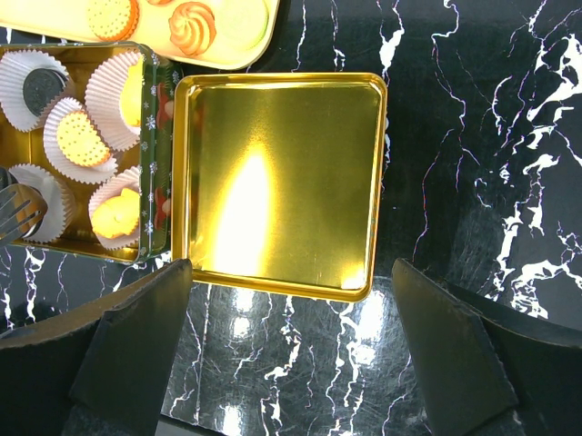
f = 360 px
Prompt: Give me the range from the camera to point (330, 175).
Response: 0.285 m

Prompt: How far would I have to move to get from point (205, 362) to point (84, 16) in a straight line?
Response: 0.340 m

Prompt: Could you figure out which of point (548, 342) and point (205, 362) is farther away?
Response: Point (205, 362)

Prompt: At what distance from the camera does point (366, 94) appear?
Response: 0.271 m

